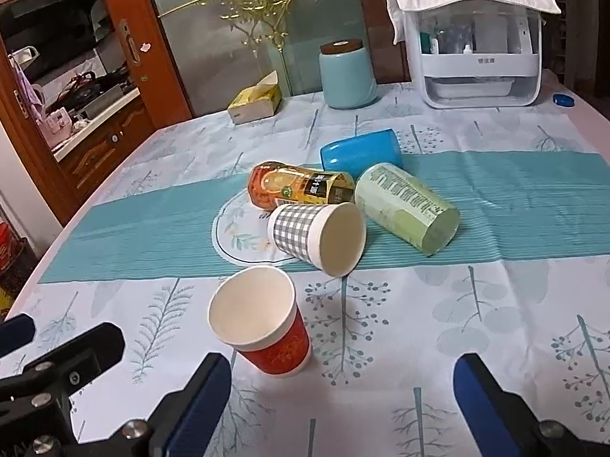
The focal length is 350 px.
- Moving straight at a fixed speed, which of the checkered paper cup at 326,237 or the teal canister would take the camera more seconds to touch?
Options: the checkered paper cup | the teal canister
- the teal canister
- If you set aside whichever of the blue cup at 351,154 and the teal canister is farther from the camera, is the teal canister what remains?
Options: no | yes
- no
